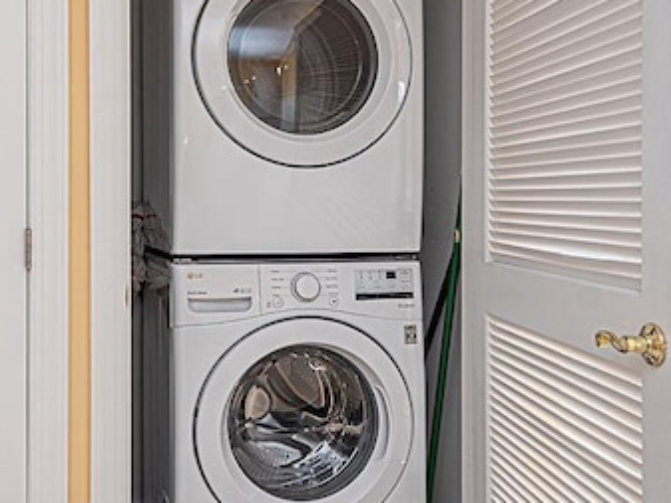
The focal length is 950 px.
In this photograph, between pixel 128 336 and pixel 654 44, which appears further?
pixel 128 336

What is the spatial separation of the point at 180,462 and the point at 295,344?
15.4 inches

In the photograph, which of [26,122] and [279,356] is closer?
[26,122]

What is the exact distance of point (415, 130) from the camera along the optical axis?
2.44 meters

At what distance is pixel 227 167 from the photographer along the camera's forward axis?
227cm

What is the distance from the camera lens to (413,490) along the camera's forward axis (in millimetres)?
2473

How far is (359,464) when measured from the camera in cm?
246

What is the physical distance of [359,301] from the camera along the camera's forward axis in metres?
2.41

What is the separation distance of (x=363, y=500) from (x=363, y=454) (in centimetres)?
11

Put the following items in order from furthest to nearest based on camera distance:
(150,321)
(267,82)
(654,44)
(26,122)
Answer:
(150,321) > (267,82) > (26,122) > (654,44)

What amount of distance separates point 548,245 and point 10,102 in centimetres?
115

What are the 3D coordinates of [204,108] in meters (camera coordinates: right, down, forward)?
(-0.31, -0.34, 2.24)

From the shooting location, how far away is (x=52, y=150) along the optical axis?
6.52 feet

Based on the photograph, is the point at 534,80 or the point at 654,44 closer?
the point at 654,44

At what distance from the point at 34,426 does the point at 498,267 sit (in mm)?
1081

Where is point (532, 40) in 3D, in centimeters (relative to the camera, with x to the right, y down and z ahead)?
(41, -44, 201)

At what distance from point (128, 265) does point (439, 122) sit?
1.12 m

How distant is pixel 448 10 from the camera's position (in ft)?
8.82

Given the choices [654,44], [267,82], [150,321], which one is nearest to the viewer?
[654,44]

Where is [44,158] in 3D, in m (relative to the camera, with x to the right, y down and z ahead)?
(-0.62, -0.20, 1.98)

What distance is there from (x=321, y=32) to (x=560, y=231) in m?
0.85

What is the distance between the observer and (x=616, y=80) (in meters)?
1.67

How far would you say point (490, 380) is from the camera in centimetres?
228
